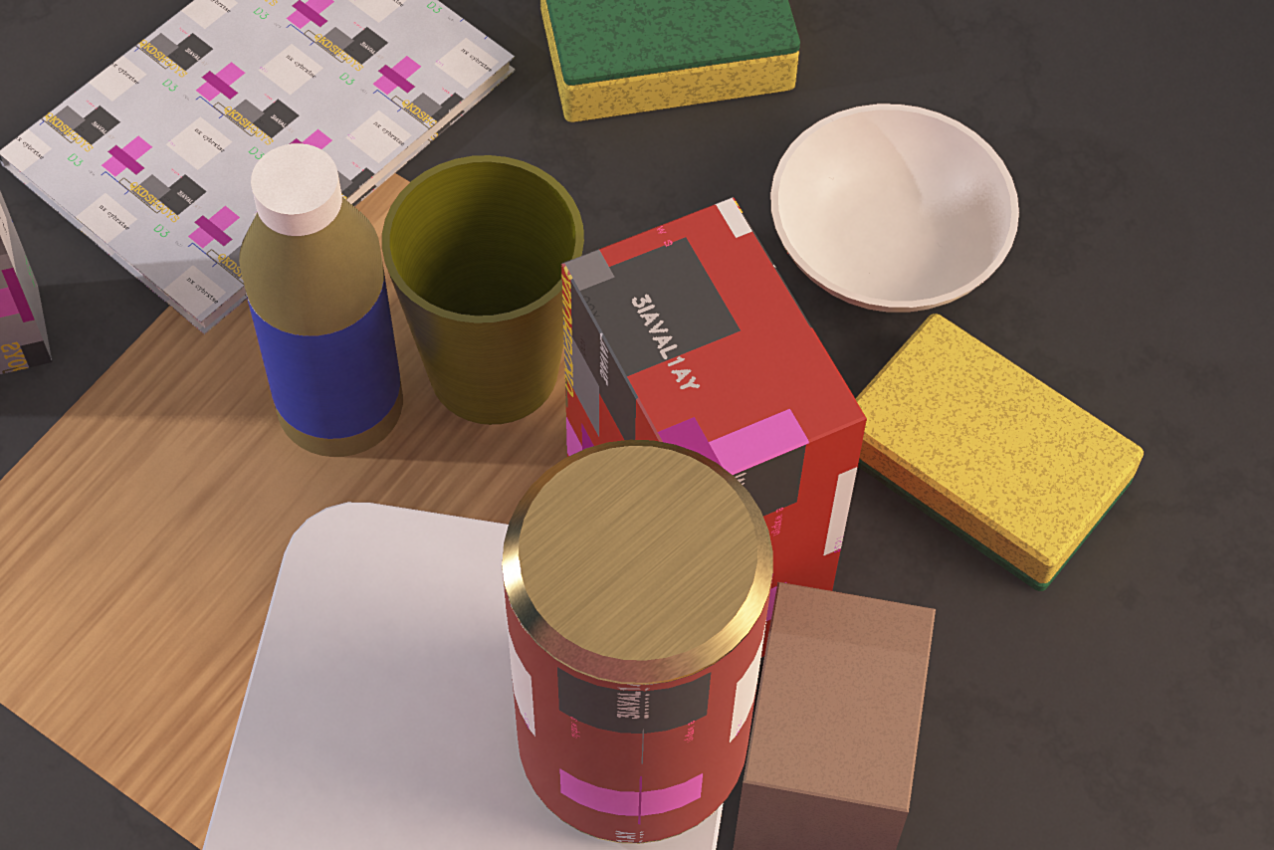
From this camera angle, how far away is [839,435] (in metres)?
0.726

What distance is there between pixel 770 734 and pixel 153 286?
340 mm

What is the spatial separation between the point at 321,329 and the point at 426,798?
0.232 m

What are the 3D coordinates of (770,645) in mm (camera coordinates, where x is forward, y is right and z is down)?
(786, 46, 77)

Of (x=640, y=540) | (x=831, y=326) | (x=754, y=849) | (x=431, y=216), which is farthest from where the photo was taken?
(x=831, y=326)

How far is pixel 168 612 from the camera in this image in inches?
34.15

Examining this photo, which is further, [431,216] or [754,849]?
[431,216]

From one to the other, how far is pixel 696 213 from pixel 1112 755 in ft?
0.863

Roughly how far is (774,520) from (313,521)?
16.1 cm

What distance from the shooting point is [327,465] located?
900 millimetres

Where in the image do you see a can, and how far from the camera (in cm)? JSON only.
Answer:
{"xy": [635, 636], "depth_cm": 53.7}

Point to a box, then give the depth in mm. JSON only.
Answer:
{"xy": [835, 723], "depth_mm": 772}

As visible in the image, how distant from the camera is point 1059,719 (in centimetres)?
85.1

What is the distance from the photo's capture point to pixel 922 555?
88.4 cm

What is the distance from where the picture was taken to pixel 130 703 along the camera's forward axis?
0.849 metres

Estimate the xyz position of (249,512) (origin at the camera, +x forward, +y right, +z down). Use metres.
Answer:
(0.889, -0.152, 0.034)

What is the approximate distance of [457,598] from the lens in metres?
0.675

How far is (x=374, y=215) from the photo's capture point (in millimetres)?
960

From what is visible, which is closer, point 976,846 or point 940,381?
point 976,846
